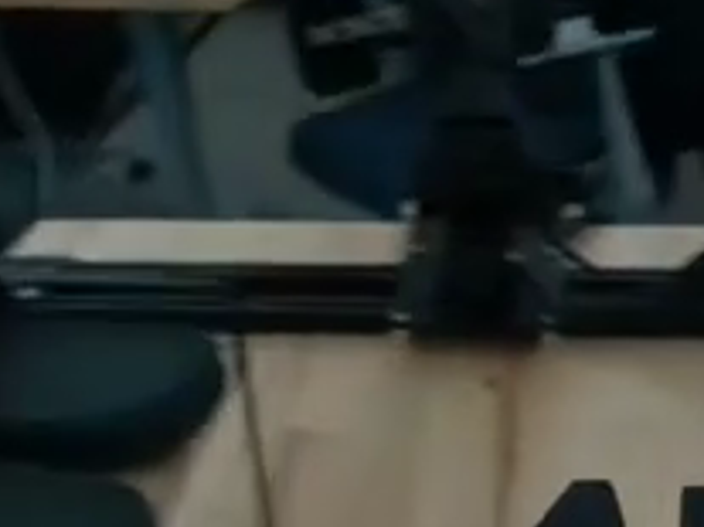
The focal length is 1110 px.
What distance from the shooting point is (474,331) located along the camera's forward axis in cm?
80.8

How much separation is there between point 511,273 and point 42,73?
2.100m

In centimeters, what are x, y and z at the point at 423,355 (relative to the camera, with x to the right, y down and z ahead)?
(5.4, 6.7, 80.1)

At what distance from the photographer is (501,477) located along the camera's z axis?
66.4 centimetres

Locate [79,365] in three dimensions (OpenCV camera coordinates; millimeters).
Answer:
(-110, 43, 481)

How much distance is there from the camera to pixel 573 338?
80.8 cm

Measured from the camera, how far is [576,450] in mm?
682

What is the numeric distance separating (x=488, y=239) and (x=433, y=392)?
12.0cm

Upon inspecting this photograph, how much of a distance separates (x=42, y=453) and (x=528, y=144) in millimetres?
429

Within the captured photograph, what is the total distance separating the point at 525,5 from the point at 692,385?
318mm

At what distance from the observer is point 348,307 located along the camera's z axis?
0.848 metres

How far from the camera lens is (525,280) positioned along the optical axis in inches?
31.46

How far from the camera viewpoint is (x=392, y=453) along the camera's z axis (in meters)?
0.697

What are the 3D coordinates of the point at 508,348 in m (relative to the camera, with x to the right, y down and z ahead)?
(0.116, 0.062, 0.801)

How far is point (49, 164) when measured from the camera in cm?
279.0

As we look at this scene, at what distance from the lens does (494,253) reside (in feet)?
2.608

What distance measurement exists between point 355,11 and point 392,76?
37 millimetres
